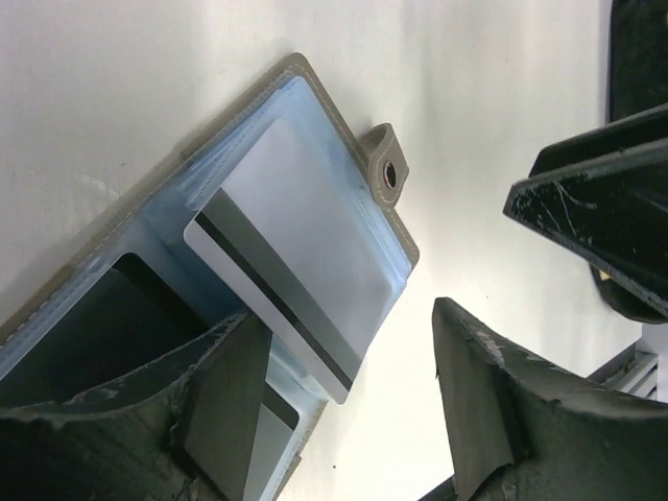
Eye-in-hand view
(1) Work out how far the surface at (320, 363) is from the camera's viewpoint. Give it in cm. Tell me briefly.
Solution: Depth: 15.4 centimetres.
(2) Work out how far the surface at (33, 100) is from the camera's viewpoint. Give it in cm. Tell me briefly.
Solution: Depth: 11.0 centimetres.
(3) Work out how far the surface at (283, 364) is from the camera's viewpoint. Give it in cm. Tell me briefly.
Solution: Depth: 15.8 centimetres.
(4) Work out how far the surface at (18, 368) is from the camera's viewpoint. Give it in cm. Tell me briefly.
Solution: Depth: 10.3 centimetres.
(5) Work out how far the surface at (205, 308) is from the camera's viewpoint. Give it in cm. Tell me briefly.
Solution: Depth: 13.3 centimetres.
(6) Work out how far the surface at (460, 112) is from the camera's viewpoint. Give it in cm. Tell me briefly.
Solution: Depth: 23.1 centimetres.
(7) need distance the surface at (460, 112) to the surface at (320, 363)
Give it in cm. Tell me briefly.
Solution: Straight line: 15.2 centimetres.
